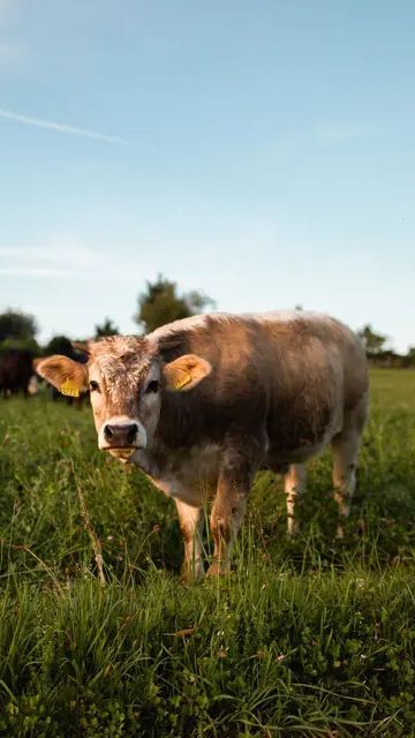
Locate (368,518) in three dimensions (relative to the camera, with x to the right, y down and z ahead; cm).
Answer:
(145, 135, 748)

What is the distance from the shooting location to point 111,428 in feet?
16.2

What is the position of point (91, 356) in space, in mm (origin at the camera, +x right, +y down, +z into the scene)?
(-774, -81, 5531)

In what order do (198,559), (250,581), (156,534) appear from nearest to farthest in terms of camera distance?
(250,581), (198,559), (156,534)

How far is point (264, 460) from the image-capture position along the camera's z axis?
664 centimetres

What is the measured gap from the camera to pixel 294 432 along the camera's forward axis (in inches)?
266

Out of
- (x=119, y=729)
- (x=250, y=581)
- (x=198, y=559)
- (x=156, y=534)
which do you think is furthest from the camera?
(x=156, y=534)

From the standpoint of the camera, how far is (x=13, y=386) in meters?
22.1

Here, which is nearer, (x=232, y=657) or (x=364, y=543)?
(x=232, y=657)

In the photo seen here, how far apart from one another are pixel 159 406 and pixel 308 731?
2.26m

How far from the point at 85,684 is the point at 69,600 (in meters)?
0.46

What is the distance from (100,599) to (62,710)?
2.13 feet

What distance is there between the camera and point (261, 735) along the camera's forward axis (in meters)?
4.08

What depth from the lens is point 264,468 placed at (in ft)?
23.5

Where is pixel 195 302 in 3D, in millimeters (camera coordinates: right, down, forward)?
(-721, -3946, 49281)

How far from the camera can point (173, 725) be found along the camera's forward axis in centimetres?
402

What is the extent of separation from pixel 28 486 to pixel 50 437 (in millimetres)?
1736

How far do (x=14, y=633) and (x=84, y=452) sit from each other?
5.13 meters

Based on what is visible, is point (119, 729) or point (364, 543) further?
point (364, 543)

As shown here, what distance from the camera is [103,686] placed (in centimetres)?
413

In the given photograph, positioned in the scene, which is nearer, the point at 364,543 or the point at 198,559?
the point at 198,559

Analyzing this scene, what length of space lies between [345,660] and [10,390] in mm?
18749

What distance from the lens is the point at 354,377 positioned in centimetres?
787
